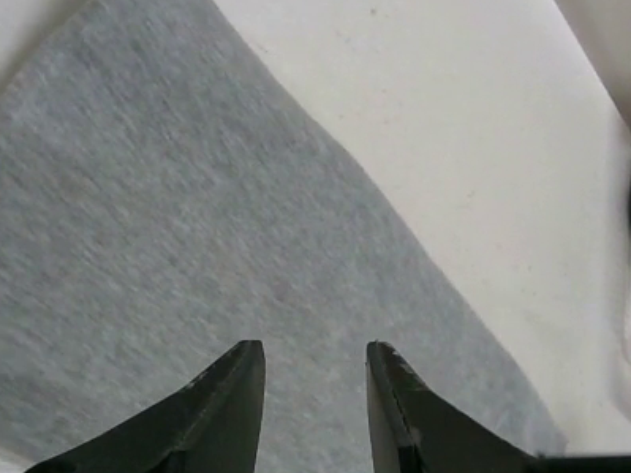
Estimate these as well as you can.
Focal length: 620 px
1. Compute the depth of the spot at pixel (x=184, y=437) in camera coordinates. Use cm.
9 centimeters.
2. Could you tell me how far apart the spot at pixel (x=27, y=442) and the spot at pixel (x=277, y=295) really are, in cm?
12 centimeters.
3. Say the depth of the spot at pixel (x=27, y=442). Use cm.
18 centimeters.
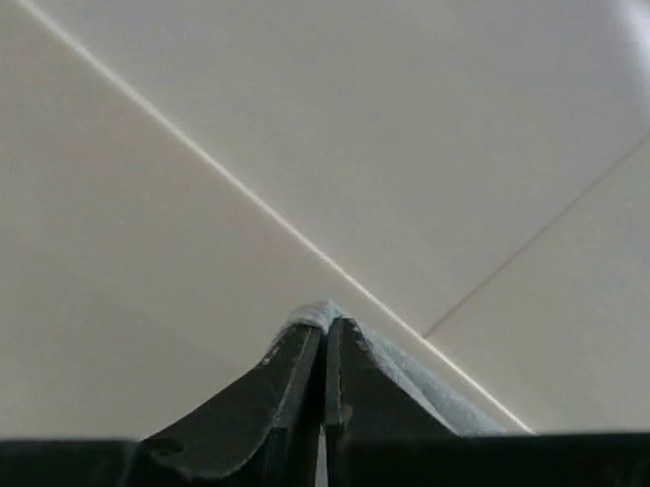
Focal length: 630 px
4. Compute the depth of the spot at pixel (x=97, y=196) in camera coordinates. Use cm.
45 centimeters.
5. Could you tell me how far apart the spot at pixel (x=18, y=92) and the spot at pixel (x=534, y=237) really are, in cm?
47 centimeters.
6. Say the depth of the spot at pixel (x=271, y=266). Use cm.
52 centimeters.
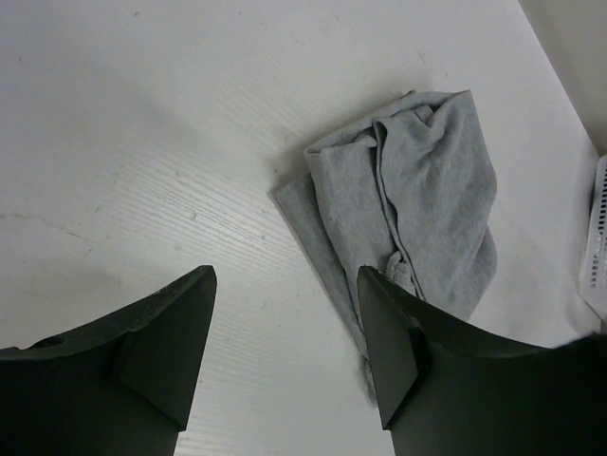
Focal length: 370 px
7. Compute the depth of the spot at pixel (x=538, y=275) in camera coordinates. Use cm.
52 centimeters.
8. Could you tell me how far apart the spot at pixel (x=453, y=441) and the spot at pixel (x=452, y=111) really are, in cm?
30 centimeters.
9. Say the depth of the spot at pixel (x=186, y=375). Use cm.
11 centimeters.
